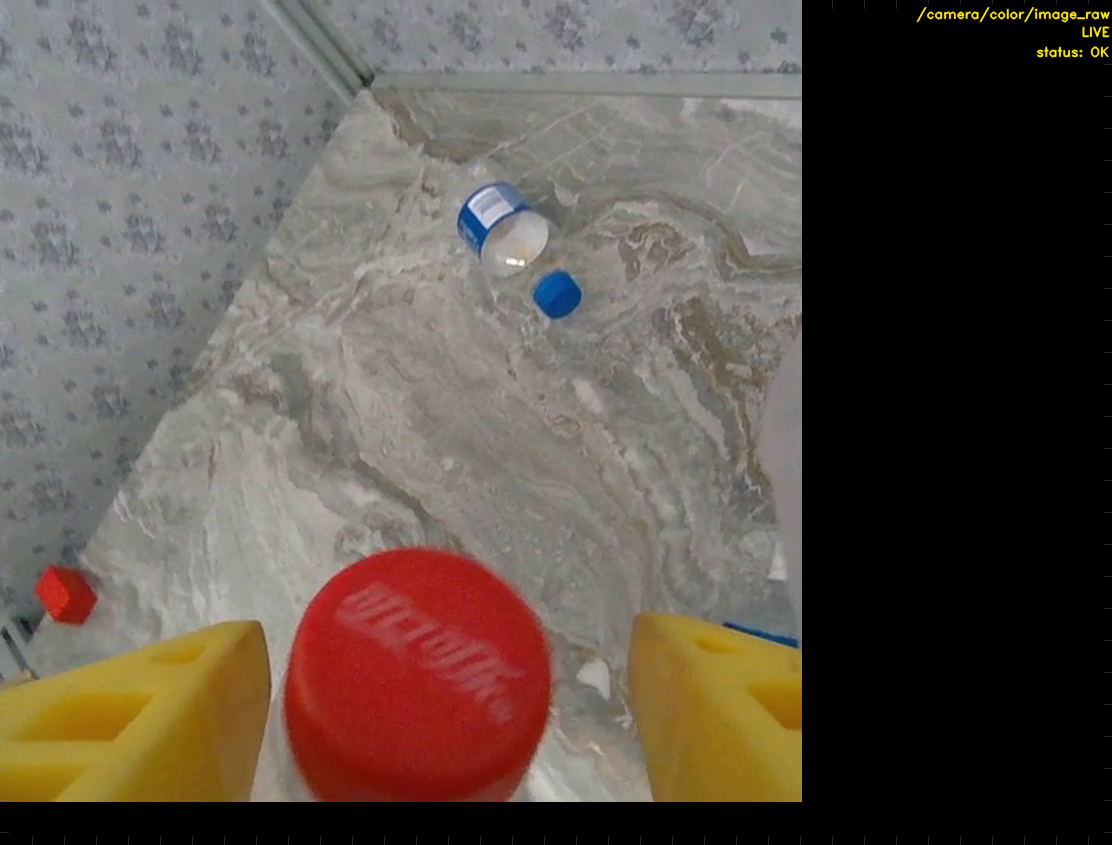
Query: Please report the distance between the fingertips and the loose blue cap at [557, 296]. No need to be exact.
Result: about 0.38 m
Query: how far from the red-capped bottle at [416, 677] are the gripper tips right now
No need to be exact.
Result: about 0.03 m
